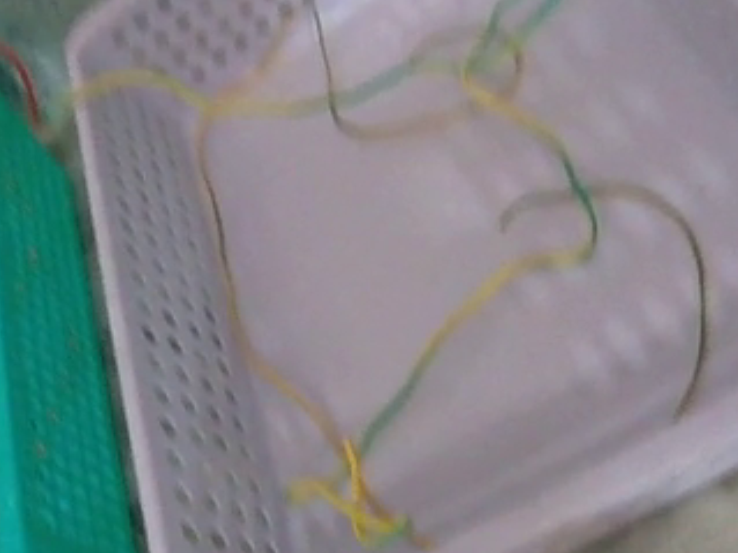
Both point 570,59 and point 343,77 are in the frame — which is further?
point 343,77

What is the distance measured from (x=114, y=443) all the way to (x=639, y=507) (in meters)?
0.242

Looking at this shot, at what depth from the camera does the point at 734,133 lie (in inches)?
13.45

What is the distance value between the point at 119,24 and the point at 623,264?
27.9 centimetres

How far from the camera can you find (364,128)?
441mm

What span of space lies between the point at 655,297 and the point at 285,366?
0.539 feet

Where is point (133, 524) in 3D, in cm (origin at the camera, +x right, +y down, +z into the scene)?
(-10.6, 11.2, 40.6)

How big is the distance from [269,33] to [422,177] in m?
0.140

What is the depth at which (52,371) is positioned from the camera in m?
0.387

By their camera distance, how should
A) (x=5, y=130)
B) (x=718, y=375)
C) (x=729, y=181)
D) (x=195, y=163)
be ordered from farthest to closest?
(x=195, y=163) → (x=5, y=130) → (x=729, y=181) → (x=718, y=375)

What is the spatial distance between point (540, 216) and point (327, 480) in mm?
139

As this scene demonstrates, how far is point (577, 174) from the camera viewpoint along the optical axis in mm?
371

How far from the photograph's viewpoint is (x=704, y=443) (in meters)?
0.227

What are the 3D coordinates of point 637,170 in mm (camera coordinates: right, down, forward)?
(106, -42, 357)

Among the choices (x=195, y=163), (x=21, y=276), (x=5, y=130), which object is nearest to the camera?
(x=21, y=276)

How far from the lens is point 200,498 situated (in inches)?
12.94

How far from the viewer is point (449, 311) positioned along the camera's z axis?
37.5 centimetres

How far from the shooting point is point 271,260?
43.7cm

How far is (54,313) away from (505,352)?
0.208 meters

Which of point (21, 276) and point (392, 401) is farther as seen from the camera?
point (21, 276)

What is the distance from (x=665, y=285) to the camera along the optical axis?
33.3cm

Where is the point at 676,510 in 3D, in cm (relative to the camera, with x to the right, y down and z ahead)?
(10.4, 7.9, 30.1)

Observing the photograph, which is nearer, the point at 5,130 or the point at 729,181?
the point at 729,181
